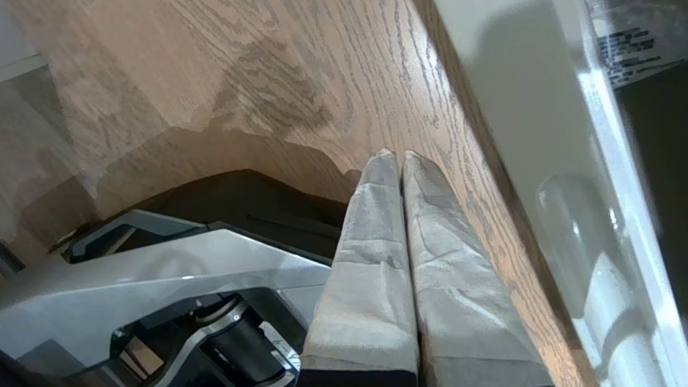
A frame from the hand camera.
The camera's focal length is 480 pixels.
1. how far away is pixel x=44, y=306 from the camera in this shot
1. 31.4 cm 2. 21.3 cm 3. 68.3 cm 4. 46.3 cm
3
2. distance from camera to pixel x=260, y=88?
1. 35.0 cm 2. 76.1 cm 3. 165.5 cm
2
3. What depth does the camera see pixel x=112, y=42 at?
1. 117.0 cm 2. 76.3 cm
2
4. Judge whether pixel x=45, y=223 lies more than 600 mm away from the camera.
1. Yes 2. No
1
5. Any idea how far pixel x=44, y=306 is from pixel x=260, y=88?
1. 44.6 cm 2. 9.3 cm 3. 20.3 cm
1
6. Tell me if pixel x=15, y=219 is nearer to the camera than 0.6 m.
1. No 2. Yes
1
